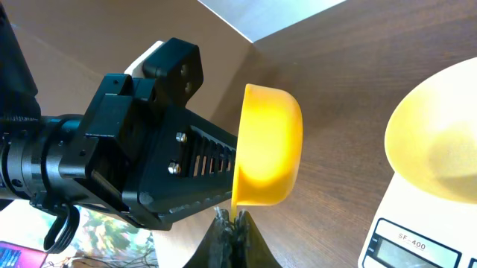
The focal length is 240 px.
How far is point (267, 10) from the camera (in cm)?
73.8
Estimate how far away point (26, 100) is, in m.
0.147
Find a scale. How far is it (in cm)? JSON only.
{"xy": [422, 230], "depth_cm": 21.4}
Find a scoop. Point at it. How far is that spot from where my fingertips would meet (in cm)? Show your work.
Where the fingertips would meet: at (235, 222), depth ≈ 9.5 cm
Scoop: at (270, 129), depth ≈ 10.4 cm
Forward = object depth - fingertip depth = 10.4 - 9.5 = 0.9 cm
Right of the fingertips ≈ 1.5 cm
Down from the fingertips ≈ -3.6 cm
Distance = √(forward² + right² + down²) = √(0.9² + 1.5² + (-3.6)²) = 4.0 cm
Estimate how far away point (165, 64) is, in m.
0.173
